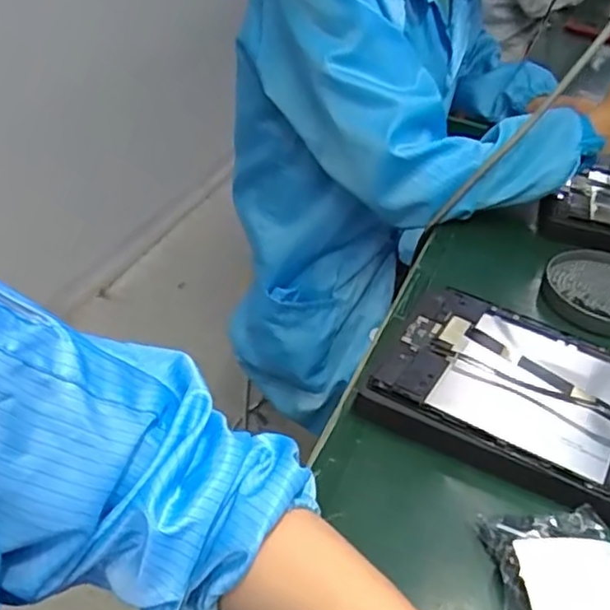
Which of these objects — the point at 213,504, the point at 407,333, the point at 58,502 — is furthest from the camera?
the point at 407,333

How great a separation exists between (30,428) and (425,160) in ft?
1.689

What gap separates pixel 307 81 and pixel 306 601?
541 millimetres

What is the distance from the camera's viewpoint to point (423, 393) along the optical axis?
1.566ft

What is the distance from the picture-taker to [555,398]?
1.563 feet

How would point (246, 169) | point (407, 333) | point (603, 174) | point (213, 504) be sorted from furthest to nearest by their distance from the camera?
point (246, 169) > point (603, 174) > point (407, 333) > point (213, 504)

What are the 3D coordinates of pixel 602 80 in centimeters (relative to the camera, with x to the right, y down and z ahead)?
(58.7, -44.2, 127.2)

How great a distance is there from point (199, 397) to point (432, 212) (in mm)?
441

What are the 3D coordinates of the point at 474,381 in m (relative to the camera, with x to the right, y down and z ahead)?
(0.132, 0.060, 0.499)

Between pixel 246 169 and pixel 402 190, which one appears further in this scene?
pixel 246 169

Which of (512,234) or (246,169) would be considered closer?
(512,234)

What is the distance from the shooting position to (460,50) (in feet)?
2.674

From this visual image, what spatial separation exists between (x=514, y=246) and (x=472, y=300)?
0.651ft

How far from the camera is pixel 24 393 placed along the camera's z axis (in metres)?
0.262

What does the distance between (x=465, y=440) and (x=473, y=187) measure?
327mm

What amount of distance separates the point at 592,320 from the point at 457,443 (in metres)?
0.214

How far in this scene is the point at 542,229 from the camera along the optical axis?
0.706m

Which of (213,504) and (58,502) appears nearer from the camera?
(58,502)

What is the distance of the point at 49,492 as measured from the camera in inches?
10.56

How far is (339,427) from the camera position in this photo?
0.475 m

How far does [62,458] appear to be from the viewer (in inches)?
10.73

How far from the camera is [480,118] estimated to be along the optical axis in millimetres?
928

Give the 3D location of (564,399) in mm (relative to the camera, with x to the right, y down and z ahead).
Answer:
(194, 71, 474)
